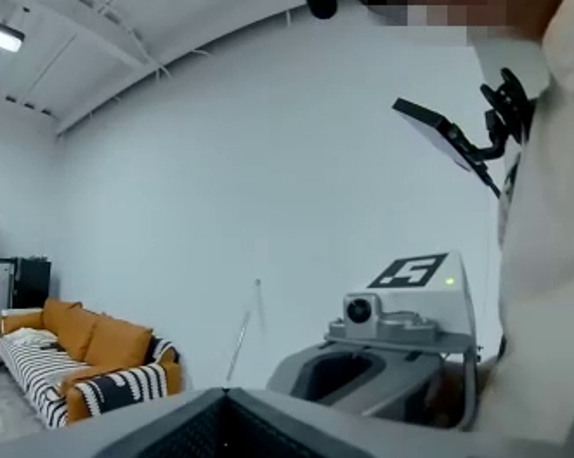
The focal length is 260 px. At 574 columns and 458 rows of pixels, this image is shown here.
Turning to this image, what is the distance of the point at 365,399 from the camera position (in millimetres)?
108

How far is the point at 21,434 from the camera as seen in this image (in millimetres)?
741

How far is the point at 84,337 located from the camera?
133.5 cm

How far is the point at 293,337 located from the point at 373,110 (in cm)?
118.2

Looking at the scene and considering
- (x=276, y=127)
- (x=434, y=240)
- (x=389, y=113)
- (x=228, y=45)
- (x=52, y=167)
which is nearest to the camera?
(x=434, y=240)

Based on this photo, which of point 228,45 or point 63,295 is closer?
point 228,45

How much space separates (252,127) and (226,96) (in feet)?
1.17

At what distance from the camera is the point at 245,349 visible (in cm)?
128.6

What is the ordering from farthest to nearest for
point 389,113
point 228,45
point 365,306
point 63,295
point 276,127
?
point 63,295 > point 228,45 > point 276,127 > point 389,113 > point 365,306

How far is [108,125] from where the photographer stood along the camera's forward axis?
2.17 meters

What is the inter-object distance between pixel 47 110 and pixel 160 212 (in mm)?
2550

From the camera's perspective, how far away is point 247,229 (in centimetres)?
142.2

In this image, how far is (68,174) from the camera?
7.795ft

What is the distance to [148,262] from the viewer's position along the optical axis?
1643mm

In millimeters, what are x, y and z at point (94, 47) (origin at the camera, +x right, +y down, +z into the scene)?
(-1505, -1633, 1658)

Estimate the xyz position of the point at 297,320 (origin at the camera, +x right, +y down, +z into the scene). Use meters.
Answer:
(0.061, 0.435, 1.236)

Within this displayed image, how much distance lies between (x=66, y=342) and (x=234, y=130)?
1.94 metres

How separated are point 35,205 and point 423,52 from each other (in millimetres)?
3901

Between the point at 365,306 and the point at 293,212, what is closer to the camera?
the point at 365,306

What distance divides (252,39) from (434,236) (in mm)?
1663

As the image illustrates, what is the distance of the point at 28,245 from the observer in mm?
2158

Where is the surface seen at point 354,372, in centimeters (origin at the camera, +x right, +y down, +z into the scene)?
(4.7, 8.9, 15.6)

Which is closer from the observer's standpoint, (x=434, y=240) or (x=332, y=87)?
(x=434, y=240)
